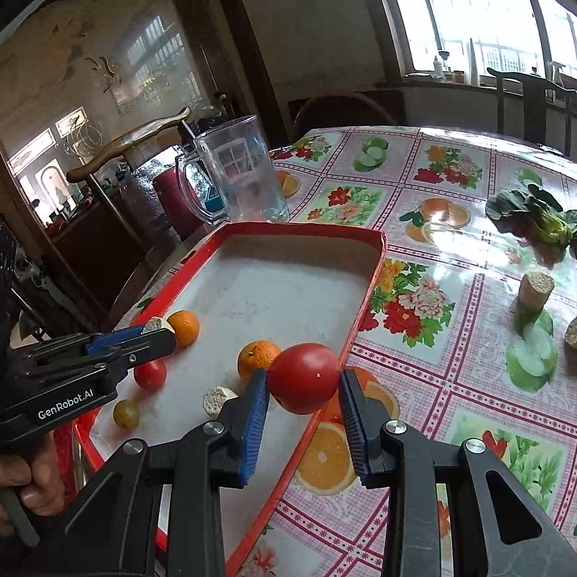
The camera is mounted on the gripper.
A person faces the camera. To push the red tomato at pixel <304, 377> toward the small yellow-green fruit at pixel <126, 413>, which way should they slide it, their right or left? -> right
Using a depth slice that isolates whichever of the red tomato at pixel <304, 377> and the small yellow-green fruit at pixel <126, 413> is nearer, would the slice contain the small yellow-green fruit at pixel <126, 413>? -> no
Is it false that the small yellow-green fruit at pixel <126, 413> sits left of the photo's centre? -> no
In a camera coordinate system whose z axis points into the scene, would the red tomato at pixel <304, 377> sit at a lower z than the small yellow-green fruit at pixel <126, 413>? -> yes
